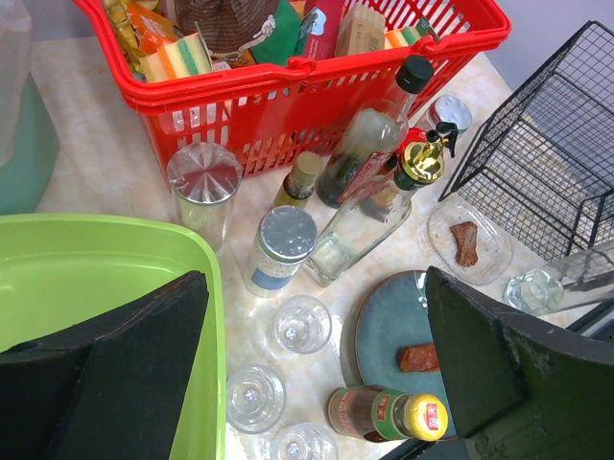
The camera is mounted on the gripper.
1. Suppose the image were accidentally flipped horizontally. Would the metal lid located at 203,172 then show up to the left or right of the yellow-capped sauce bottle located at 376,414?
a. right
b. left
a
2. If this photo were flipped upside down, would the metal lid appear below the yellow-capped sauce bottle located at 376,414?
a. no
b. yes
b
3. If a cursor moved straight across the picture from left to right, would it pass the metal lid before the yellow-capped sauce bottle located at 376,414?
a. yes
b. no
a
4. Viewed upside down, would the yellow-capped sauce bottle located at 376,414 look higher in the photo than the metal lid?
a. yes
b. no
a
